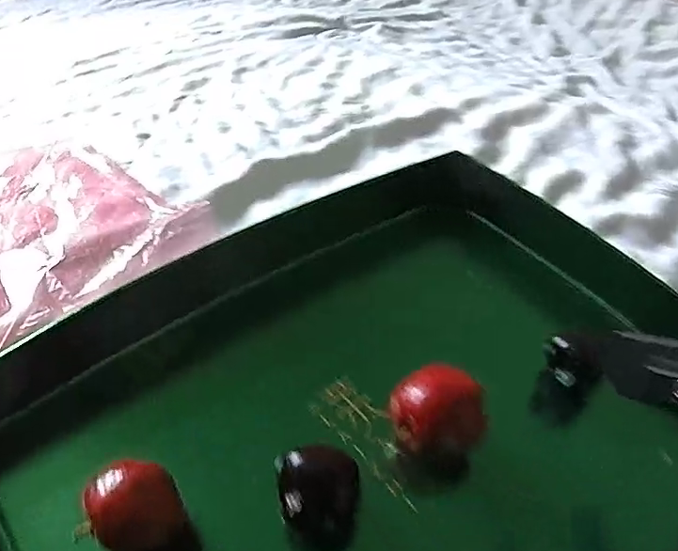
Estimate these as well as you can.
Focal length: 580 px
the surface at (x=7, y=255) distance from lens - 278 millimetres
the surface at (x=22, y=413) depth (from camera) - 216 millimetres
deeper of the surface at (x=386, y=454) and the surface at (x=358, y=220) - the surface at (x=358, y=220)
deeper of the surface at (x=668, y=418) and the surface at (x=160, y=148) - the surface at (x=160, y=148)
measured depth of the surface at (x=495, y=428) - 219 millimetres
